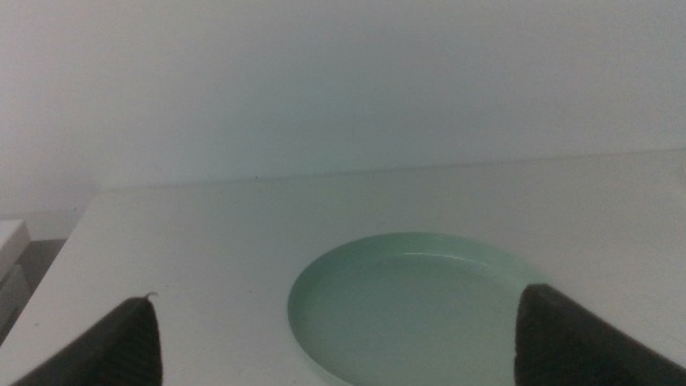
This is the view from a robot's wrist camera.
[request] How far does pixel (643,241) lie from the point of view of this shot?
[reply] 0.503 metres
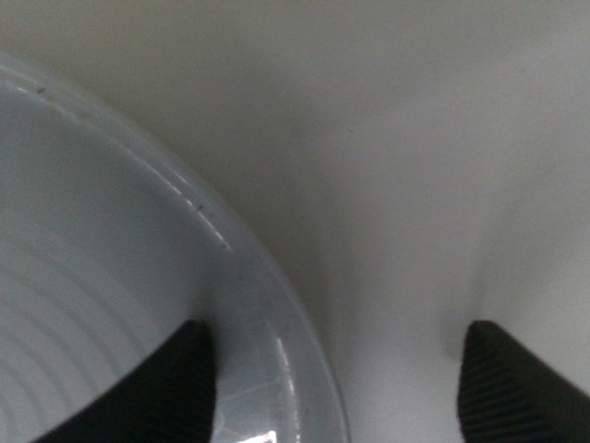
[request] How far does pixel (255,332) lie from the point of view of this shot?
[reply] 0.125 metres
